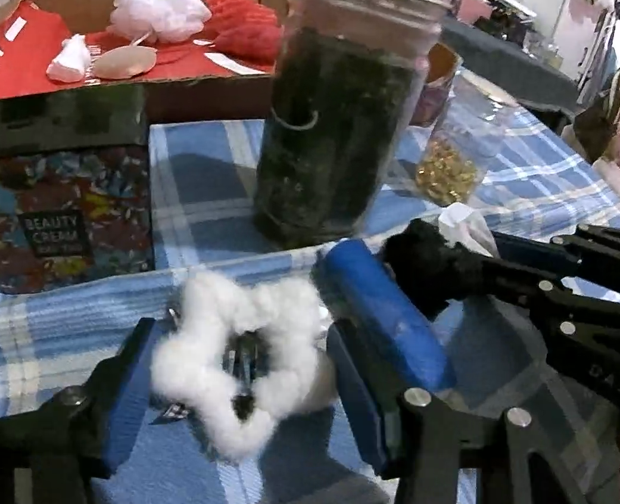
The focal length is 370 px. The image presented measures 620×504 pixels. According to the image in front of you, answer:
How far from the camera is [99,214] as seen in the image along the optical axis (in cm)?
9.8

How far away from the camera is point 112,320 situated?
112 millimetres

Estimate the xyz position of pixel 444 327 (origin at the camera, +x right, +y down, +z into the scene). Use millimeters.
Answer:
(62, 34, 156)

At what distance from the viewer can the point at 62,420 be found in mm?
58

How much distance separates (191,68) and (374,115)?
0.214 metres

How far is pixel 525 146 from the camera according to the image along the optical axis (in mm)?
353

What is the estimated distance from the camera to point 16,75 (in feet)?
0.579

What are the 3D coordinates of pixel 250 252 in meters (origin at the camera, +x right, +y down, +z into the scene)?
(-0.026, 0.000, 0.157)

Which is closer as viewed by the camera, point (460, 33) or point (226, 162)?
point (226, 162)

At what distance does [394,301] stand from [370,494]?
7.2 cm

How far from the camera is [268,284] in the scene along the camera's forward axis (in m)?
0.129

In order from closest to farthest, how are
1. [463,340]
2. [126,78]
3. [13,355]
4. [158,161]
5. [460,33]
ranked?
1. [13,355]
2. [463,340]
3. [158,161]
4. [126,78]
5. [460,33]

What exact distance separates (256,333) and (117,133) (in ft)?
0.250

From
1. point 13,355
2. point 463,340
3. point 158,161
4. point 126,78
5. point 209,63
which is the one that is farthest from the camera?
point 209,63

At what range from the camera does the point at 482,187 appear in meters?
0.251

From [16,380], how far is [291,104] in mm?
138

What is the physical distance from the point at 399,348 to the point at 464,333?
4.8 cm

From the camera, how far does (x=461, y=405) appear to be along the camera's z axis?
131mm

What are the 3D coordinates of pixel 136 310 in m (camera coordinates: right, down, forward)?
(-0.060, 0.021, 0.117)

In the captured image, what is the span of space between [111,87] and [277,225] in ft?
0.291

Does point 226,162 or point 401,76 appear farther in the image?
point 226,162

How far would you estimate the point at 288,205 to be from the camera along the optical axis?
0.148 m

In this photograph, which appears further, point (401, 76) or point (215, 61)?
point (215, 61)
